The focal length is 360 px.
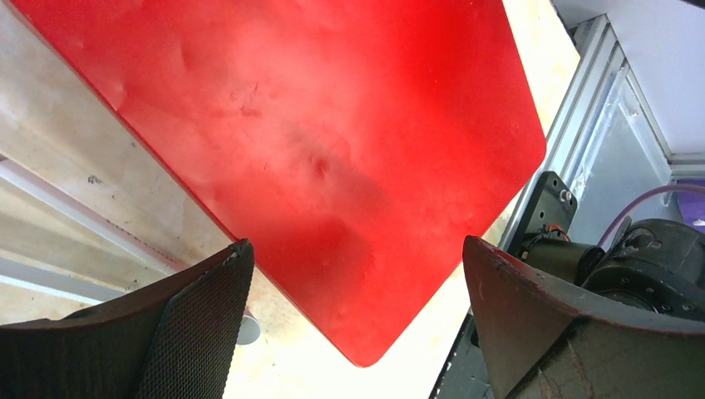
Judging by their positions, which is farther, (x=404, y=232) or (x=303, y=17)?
(x=404, y=232)

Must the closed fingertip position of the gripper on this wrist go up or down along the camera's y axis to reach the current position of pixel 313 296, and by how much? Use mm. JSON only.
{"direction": "down", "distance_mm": 28}

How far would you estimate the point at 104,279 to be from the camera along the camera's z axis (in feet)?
0.61

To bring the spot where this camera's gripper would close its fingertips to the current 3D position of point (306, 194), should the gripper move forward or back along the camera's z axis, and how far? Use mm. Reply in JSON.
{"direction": "forward", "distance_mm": 19}

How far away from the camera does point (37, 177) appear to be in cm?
16.9

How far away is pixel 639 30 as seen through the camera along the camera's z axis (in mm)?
428

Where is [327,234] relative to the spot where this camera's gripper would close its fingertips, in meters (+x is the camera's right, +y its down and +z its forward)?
(-0.015, -0.002, 0.027)

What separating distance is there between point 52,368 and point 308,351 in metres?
0.21

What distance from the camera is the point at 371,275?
191mm

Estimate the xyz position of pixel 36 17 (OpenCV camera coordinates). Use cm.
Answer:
(-10.4, -5.9, 11.5)

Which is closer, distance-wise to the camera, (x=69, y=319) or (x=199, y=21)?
(x=69, y=319)

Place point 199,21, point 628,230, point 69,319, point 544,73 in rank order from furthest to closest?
point 544,73, point 628,230, point 199,21, point 69,319

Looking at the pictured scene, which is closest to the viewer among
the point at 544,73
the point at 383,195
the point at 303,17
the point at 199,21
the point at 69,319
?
the point at 69,319

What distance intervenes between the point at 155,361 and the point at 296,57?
0.13 meters

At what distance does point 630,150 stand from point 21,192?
620 millimetres

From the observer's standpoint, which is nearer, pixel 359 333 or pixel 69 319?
pixel 69 319

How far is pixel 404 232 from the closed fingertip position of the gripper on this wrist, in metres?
0.06

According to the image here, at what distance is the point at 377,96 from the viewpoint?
0.18 metres

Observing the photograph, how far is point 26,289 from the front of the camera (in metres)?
0.17

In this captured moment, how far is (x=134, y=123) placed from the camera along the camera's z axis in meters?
0.13

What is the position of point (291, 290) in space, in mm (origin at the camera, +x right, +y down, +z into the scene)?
(-32, 43, 171)

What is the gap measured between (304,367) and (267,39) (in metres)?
0.21

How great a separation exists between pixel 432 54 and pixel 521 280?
0.475ft

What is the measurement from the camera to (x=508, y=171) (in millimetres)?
240

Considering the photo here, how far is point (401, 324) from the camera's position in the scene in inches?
8.04

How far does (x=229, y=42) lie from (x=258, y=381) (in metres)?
0.20

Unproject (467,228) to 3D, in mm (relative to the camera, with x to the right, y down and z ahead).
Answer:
(68, 18, 224)
